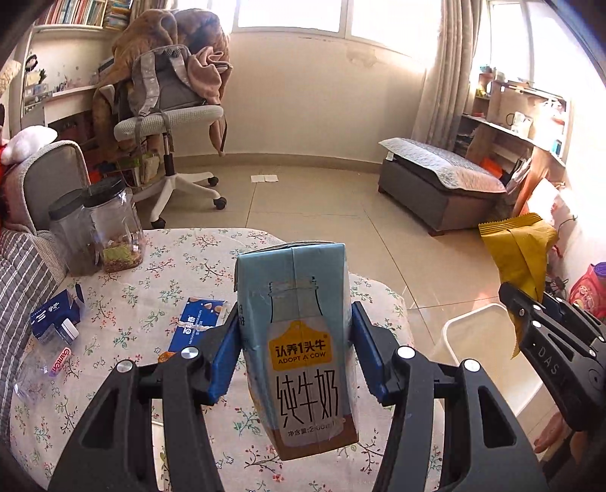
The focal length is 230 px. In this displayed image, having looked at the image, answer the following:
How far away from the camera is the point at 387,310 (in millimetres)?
334

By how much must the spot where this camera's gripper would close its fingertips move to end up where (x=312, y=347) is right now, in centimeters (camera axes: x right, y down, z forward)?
(0.6, 0.7, -3.7)

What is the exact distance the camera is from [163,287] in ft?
1.114

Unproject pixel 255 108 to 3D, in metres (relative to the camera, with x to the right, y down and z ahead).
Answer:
(-0.312, -1.026, 1.433)

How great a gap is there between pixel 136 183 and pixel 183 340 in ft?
5.175

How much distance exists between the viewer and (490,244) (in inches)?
5.96

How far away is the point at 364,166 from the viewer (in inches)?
68.47

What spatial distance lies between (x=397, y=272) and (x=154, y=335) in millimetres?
801

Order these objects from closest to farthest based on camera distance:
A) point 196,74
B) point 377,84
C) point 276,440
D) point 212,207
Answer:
1. point 276,440
2. point 196,74
3. point 212,207
4. point 377,84

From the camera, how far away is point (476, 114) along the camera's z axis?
4.292 feet

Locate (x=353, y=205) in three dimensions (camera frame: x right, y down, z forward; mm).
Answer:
(297, -246, 1234)

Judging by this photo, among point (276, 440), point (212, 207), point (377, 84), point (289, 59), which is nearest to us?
point (276, 440)

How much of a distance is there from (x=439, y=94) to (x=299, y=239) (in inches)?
56.62

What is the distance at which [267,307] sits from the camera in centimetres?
9.4

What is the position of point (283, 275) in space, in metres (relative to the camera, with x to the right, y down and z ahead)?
(-0.006, 0.010, 0.096)

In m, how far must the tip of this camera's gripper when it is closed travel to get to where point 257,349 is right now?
0.043

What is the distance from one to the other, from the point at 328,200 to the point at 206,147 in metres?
1.062

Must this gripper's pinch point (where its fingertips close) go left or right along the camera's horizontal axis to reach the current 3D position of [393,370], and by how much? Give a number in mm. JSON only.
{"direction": "right", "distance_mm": 33}

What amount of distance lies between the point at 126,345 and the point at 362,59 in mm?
1935

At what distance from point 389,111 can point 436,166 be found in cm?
88.7

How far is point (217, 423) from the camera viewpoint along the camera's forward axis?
0.193 metres

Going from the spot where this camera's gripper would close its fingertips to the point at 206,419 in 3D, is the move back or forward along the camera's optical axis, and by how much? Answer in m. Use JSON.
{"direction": "forward", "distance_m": 0.064}

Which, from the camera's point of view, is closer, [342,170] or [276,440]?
[276,440]

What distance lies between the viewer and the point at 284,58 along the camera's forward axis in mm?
1210

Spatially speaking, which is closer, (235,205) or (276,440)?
(276,440)

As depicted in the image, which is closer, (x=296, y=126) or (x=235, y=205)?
(x=235, y=205)

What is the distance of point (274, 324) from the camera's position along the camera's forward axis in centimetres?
9.3
